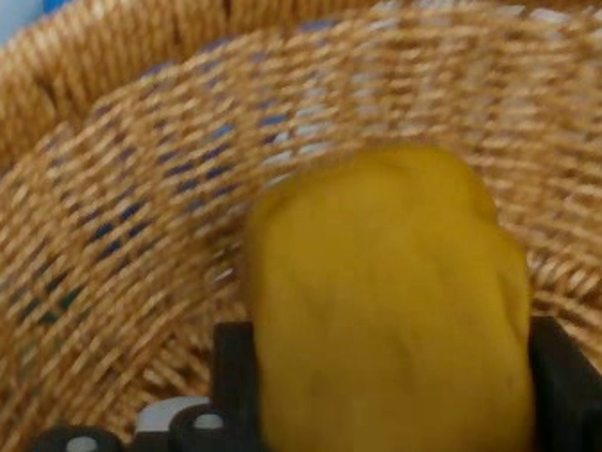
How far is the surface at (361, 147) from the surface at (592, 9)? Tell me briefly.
About 57 mm apart.
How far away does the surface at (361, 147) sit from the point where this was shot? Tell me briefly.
About 252 mm.
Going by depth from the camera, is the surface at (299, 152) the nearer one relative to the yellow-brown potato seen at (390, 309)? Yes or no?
No
